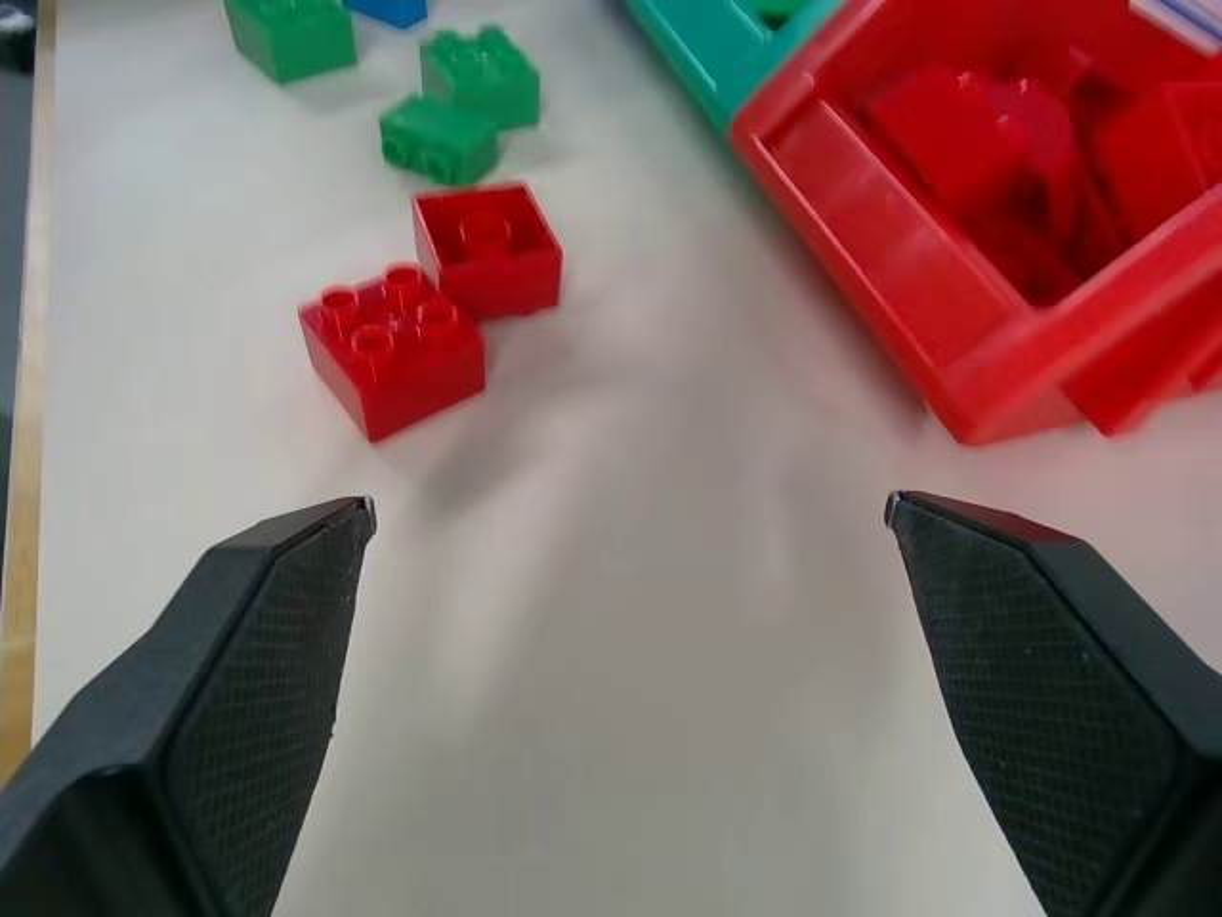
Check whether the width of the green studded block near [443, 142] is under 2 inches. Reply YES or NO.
YES.
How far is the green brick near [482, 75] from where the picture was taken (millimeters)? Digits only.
243
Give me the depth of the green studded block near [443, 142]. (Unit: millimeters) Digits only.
224
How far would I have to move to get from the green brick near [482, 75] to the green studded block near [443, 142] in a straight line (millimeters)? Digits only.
36
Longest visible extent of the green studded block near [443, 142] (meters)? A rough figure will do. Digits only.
0.04
